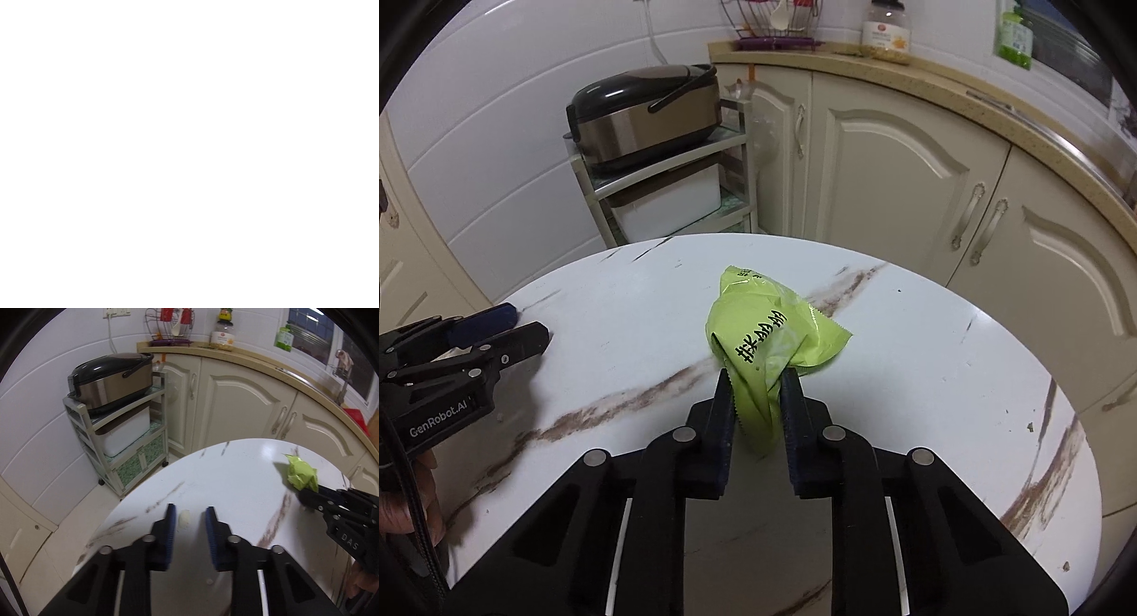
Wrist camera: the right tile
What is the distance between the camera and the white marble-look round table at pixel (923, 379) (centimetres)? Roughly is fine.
Estimated at 12 centimetres.
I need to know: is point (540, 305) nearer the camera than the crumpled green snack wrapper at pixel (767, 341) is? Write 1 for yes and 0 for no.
0
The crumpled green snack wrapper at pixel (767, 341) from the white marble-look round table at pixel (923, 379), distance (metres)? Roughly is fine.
Straight line: 0.08 metres.
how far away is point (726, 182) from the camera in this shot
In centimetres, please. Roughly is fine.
Estimated at 78 centimetres.
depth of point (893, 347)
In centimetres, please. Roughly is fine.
13 centimetres, roughly.
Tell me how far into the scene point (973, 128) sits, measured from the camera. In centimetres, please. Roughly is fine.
Depth: 28 centimetres.
